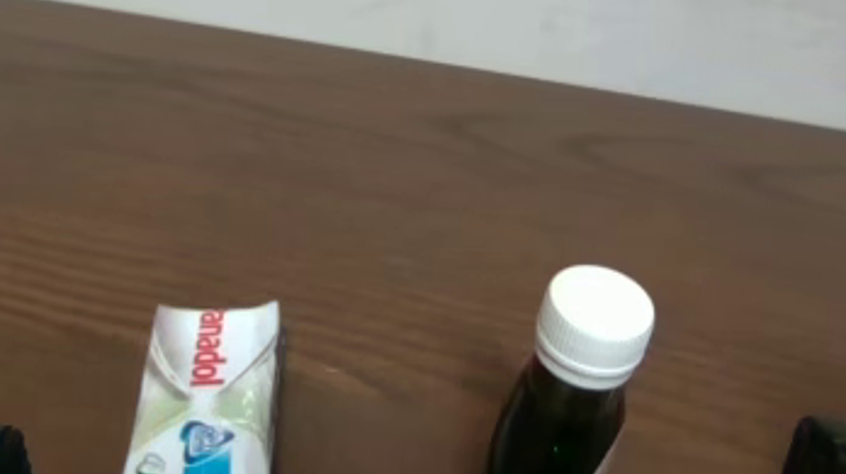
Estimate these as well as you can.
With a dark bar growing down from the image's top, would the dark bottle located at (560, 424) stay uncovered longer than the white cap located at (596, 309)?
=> yes
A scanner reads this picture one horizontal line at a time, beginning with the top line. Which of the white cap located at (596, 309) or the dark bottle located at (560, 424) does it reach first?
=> the white cap
